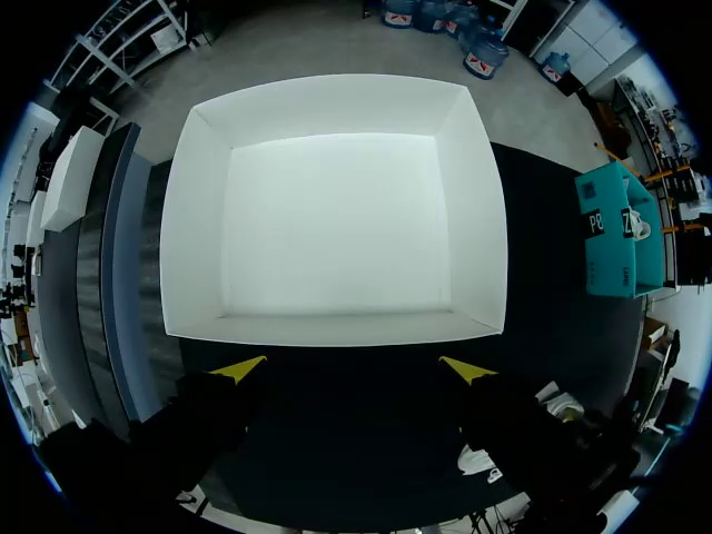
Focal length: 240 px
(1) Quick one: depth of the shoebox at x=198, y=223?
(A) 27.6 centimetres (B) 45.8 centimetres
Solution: (A)
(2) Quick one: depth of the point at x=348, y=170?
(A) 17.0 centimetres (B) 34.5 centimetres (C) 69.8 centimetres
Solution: (B)
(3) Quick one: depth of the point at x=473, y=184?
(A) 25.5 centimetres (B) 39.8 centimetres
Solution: (A)
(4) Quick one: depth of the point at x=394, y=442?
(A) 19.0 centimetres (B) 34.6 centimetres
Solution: (B)
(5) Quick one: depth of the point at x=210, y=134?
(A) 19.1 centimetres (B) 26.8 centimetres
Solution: (B)
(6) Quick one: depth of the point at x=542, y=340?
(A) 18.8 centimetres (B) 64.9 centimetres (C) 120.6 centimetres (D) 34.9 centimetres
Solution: (D)
